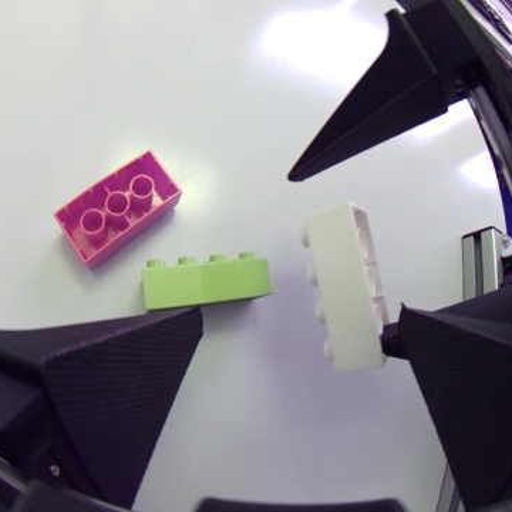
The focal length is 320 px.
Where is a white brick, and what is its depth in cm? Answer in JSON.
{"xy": [344, 286], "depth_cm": 11.7}
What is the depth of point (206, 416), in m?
0.152
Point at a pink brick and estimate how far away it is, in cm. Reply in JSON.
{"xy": [117, 208], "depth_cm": 14.9}
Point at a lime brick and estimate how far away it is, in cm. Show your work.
Pixel: (206, 279)
Edge pixels: (204, 260), (208, 304)
Span in the image = sqrt((208 - 204)^2 + (304 - 260)^2) = 44 px
True span ≈ 2.1 cm
Distance from the camera = focal length * true span / span in the image = 320 * 2.1 / 44 = 15.3 cm
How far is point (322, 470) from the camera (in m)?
0.169
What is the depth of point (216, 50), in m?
0.224
